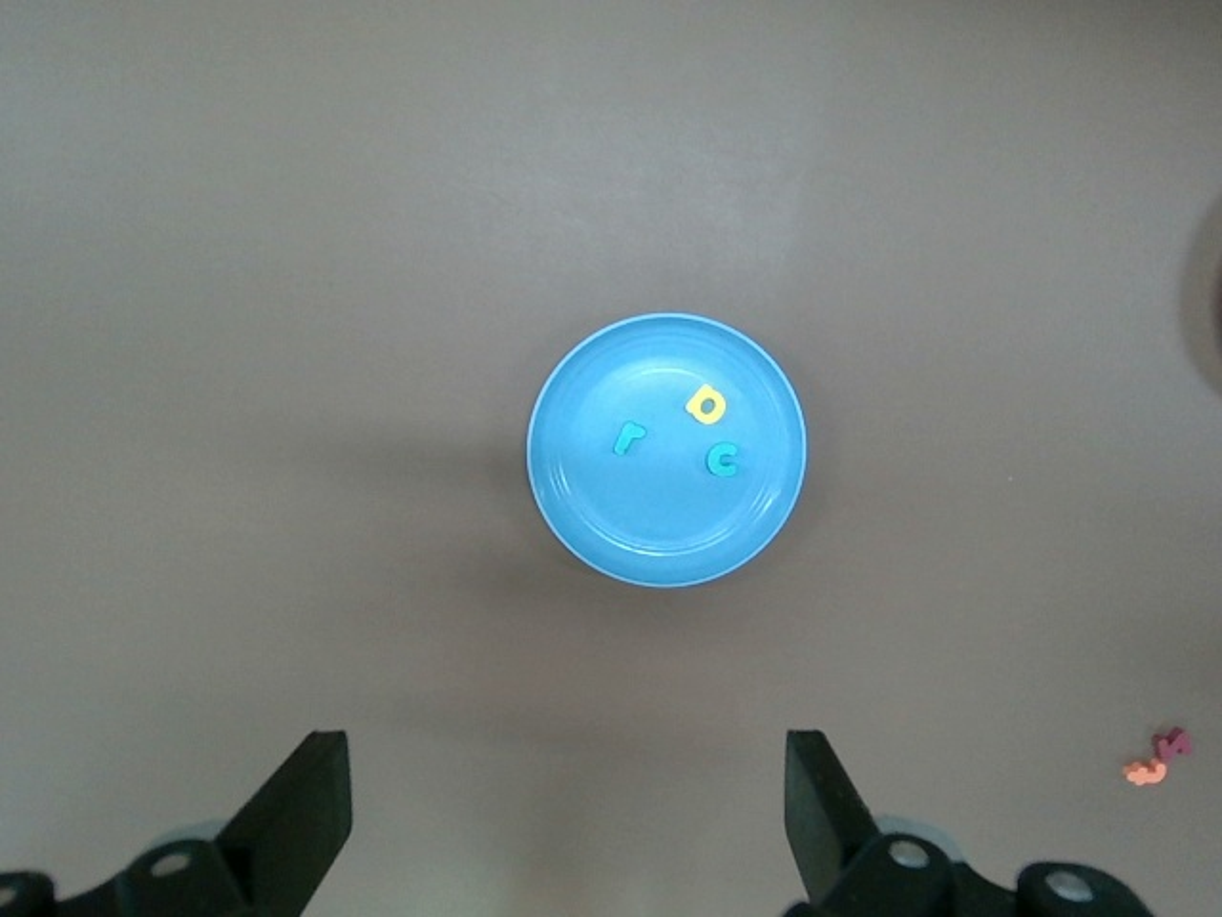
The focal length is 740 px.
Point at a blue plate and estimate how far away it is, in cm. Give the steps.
Position in the image: (669, 430)
Edge pixels: (527, 449), (804, 449)
Size in the image = 804 - 527 = 277 px
Real size ≈ 19.6 cm
Distance from the camera = focal length * real size / size in the image = 740 * 19.6 / 277 = 52.4 cm
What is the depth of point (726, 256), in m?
0.519
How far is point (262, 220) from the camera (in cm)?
51.0
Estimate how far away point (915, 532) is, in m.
0.561
